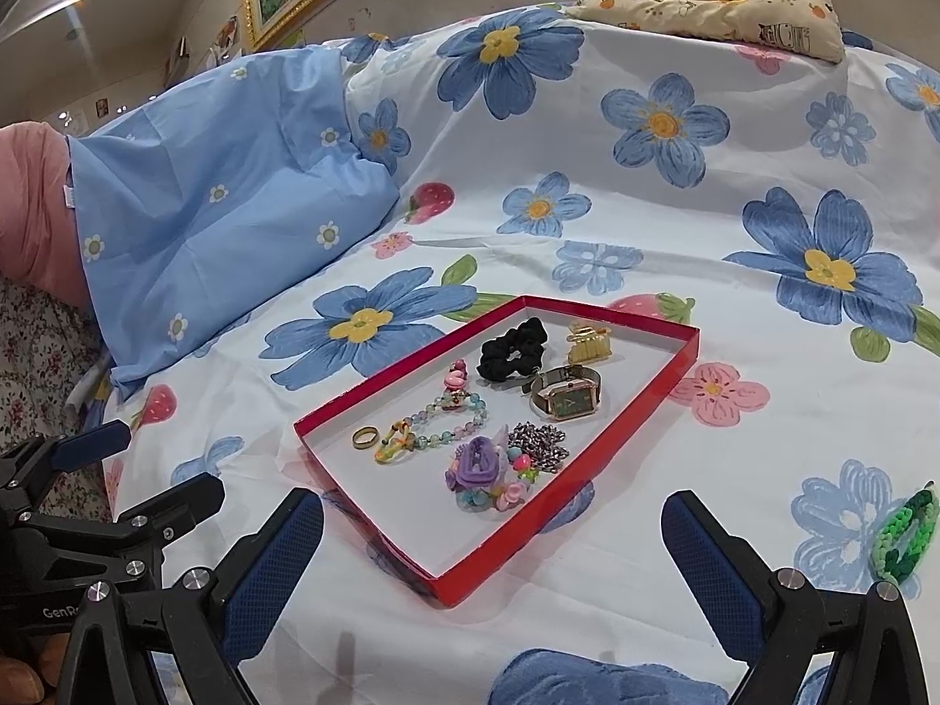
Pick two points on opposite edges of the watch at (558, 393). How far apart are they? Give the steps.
True size ~ 5.5 cm
Endpoints: (529, 399), (601, 386)
Size in the image = sqrt((601 - 529)**2 + (399 - 386)**2) = 73 px
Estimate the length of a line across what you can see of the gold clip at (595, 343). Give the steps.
True size ~ 3.7 cm
Endpoints: (569, 343), (610, 343)
Size in the image = 610 - 569 = 41 px
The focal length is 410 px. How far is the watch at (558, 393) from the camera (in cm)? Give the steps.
Depth = focal length * true size / size in the image = 410 * 5.5 / 73 = 30.9 cm
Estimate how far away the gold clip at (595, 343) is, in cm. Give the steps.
Depth = focal length * true size / size in the image = 410 * 3.7 / 41 = 37.0 cm
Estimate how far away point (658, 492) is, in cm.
22.0
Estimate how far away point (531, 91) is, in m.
0.519
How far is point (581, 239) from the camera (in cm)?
52.9
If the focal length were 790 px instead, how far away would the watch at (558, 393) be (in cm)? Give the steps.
Depth = focal length * true size / size in the image = 790 * 5.5 / 73 = 59.5 cm
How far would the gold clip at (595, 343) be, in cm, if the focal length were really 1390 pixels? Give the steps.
Depth = focal length * true size / size in the image = 1390 * 3.7 / 41 = 125.4 cm
